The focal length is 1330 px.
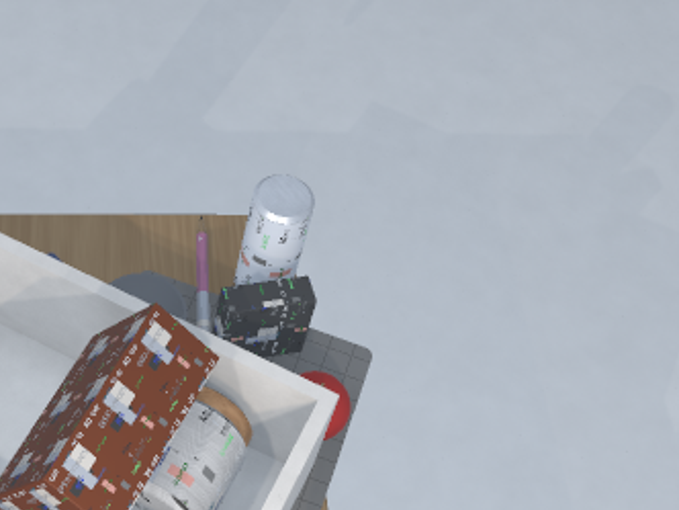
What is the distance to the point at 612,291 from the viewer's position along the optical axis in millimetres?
2518

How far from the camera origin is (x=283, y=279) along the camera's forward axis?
1142mm

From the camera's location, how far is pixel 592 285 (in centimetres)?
251.8

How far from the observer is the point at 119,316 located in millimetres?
1065

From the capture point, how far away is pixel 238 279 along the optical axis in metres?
1.211

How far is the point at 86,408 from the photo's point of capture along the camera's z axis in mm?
937

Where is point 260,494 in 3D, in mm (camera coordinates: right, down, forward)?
(-65, 200, 1108)

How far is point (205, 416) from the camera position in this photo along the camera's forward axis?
104.0 centimetres

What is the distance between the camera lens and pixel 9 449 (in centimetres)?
108.6

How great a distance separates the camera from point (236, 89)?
104.15 inches

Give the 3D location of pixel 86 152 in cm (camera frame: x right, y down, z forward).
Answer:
(-47.5, -19.4, 248.3)
